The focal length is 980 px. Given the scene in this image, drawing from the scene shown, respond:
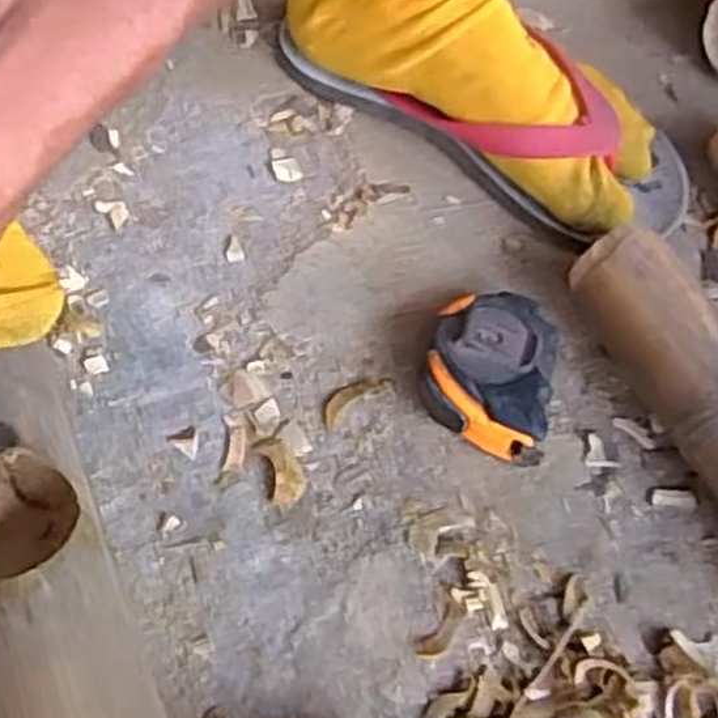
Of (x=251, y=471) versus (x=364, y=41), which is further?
(x=364, y=41)

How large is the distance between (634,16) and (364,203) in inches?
8.68

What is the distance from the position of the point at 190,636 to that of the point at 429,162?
0.273 meters

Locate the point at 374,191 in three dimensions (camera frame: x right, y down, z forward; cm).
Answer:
(0.8, -8.8, 50.9)

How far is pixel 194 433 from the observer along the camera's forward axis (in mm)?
439

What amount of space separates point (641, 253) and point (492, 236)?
0.289 feet

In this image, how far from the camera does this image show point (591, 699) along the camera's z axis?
387mm

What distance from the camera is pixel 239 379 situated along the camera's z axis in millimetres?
453

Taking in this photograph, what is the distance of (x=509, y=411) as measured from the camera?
416 mm

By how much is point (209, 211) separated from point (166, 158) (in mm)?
41

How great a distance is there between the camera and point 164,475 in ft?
1.410

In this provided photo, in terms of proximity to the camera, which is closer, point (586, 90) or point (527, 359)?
point (527, 359)

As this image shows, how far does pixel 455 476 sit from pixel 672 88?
27.9cm

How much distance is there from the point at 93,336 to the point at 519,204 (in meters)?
0.224

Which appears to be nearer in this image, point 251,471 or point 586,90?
point 251,471

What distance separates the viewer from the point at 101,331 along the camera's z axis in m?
0.456

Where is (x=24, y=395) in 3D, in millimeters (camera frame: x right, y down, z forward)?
(-127, 14, 366)

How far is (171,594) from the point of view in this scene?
0.404 meters

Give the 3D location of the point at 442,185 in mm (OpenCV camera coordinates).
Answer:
(44, -93, 517)

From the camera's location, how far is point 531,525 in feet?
1.393

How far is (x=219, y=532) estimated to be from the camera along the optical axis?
0.419 metres
